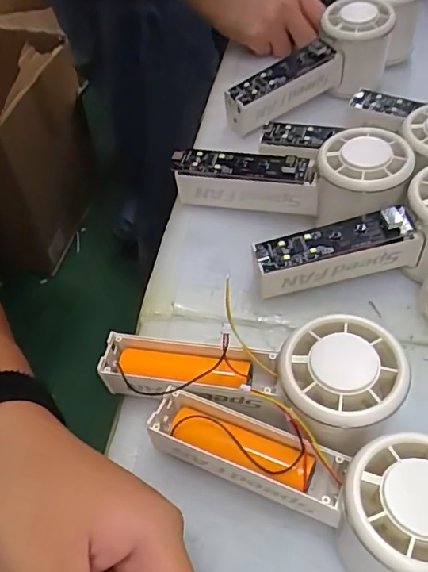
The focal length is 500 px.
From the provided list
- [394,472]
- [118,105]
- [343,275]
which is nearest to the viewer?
[394,472]

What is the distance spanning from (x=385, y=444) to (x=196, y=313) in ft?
0.483

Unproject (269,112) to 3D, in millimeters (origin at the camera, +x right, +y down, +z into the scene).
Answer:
(45, -141, 421)

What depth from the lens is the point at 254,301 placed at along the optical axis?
323 millimetres

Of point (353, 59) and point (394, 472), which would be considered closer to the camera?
point (394, 472)

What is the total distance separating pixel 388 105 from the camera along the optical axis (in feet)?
1.313

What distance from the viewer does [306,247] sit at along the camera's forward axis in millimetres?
303

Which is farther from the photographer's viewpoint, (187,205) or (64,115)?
(64,115)

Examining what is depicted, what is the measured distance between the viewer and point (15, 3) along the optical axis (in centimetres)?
138.4

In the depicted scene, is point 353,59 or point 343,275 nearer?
point 343,275

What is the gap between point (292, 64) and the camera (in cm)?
41.7

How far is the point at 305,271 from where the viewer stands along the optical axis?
12.02 inches

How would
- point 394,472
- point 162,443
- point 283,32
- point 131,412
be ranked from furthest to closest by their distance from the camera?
point 283,32, point 131,412, point 162,443, point 394,472

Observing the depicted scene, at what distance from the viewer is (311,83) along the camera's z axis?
0.428m

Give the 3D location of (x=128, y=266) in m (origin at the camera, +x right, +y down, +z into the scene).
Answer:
(-0.214, -0.048, 1.247)

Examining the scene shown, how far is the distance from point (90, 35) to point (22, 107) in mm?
658

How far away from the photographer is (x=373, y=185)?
0.996ft

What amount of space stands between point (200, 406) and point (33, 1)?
1496mm

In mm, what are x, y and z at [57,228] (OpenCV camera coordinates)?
(-396, -143, 1269)

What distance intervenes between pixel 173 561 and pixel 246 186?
0.777 feet

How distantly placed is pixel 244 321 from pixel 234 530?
12.6 centimetres

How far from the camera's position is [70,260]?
1309 millimetres

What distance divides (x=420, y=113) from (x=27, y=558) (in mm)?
345
